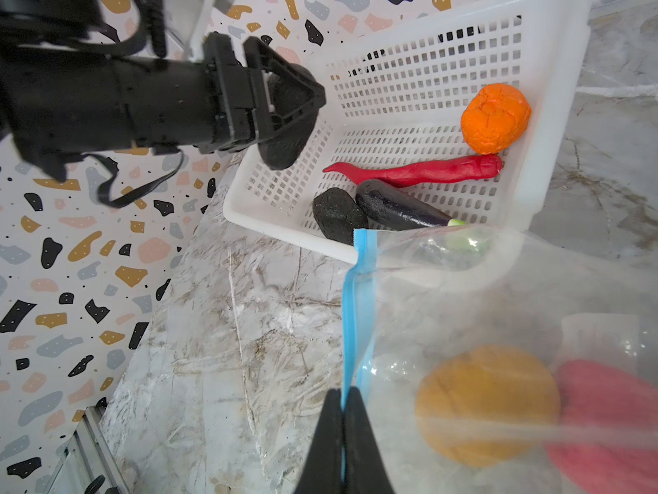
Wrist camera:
(1) From where this photo was taken, how far away is point (528, 80)? I need it in cm. Leave out the unit.
Solution: 26.7
(2) If I'm looking through this camera, how far away is the dark eggplant seen at (399, 209)? I need it in cm. Leave out the unit.
Solution: 29.1
(3) Between the dark eggplant seen at (399, 209) and point (179, 364), what's the distance? I need it in cm. Leave out the unit.
Solution: 42.5
